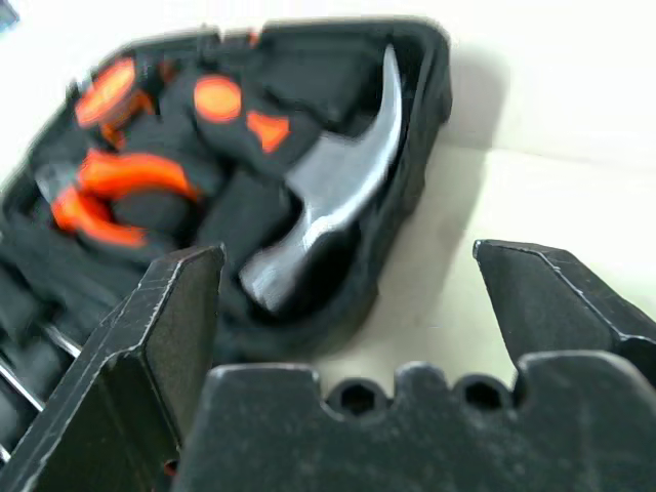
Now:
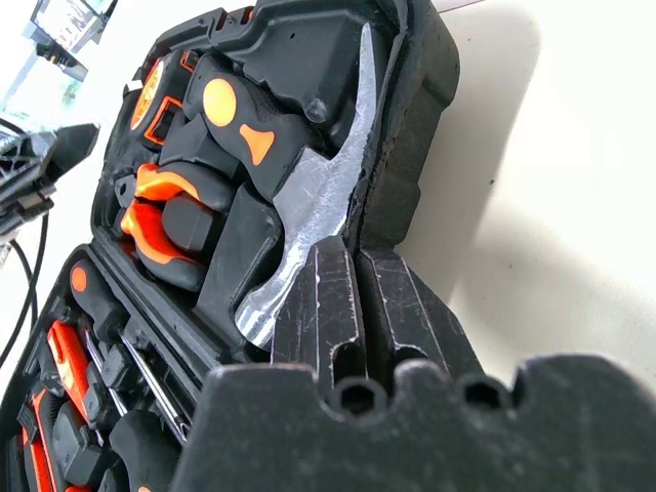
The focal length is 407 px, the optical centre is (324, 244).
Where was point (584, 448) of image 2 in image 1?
on the gripper
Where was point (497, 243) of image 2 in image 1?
hidden
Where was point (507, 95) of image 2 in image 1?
[450, 250]
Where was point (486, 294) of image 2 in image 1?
hidden
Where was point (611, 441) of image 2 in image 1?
on the gripper
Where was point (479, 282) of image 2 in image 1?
hidden
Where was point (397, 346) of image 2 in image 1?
on the gripper
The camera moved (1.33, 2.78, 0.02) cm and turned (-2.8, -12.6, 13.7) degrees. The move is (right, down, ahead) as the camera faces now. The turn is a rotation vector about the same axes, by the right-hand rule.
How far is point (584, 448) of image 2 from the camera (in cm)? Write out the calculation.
Same point in image 1: it moves with the camera, so can't triangulate
Estimated depth ≈ 4.2 cm
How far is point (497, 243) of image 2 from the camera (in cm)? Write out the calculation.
Same point in image 1: hidden, so can't triangulate
Estimated depth ≈ 11.3 cm
